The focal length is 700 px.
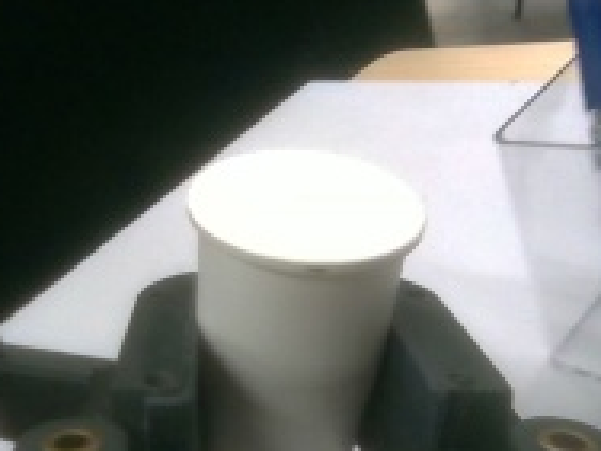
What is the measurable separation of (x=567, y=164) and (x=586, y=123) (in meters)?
0.048

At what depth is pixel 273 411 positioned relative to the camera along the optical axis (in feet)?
0.262

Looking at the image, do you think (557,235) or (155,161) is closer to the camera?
(557,235)

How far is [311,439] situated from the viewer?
0.271ft

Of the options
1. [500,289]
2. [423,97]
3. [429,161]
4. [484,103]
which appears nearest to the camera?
[500,289]

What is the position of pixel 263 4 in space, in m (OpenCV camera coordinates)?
(-0.066, -0.366, 1.190)

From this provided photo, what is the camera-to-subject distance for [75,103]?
3.135 feet

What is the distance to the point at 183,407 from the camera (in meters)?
0.063

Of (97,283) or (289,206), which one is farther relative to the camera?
(97,283)

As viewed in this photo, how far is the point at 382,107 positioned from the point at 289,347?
469mm

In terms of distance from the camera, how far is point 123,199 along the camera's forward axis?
1.028 metres

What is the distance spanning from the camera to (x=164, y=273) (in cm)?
44.4

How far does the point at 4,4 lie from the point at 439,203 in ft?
2.330

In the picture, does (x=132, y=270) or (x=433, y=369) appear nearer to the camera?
(x=433, y=369)

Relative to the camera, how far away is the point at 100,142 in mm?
991

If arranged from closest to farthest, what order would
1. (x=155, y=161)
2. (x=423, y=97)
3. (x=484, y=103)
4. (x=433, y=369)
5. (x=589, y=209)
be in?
(x=433, y=369)
(x=589, y=209)
(x=484, y=103)
(x=423, y=97)
(x=155, y=161)

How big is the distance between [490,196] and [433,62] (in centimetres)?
26.6

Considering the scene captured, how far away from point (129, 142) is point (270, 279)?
992mm

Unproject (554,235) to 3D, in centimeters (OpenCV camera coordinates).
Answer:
(8.1, 0.4, 23.5)

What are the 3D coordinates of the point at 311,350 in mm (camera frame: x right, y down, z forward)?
(1, 14, 78)

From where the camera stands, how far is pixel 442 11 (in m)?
2.652

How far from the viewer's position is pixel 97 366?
157 mm

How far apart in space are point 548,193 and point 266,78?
3.359ft
